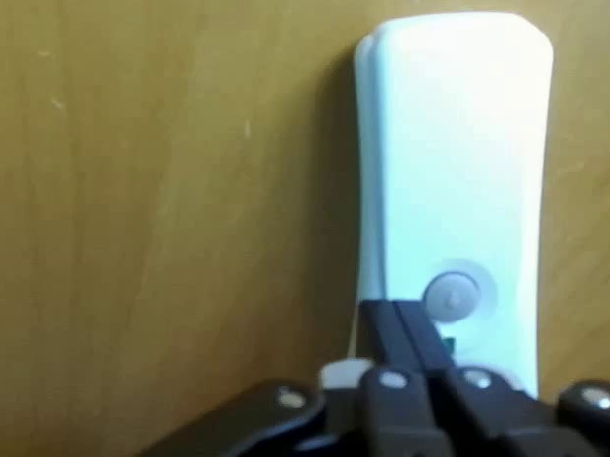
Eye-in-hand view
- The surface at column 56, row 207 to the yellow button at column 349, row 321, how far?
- Not in view
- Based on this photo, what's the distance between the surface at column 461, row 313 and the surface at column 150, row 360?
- 109 mm
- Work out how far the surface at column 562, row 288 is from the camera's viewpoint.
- 231 mm
